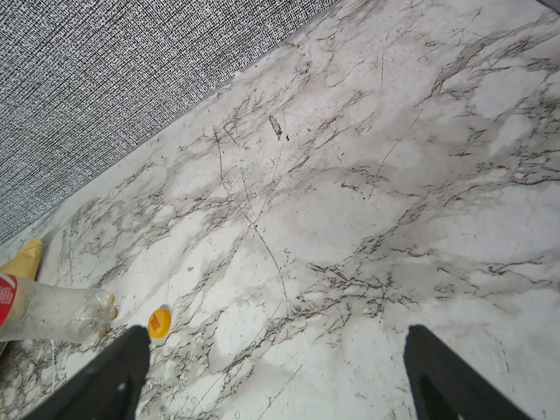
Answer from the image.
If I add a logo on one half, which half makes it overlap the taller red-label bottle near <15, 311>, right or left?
left
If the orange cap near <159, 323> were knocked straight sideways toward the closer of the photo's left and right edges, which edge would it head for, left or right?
left
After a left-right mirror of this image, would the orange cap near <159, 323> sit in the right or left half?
right
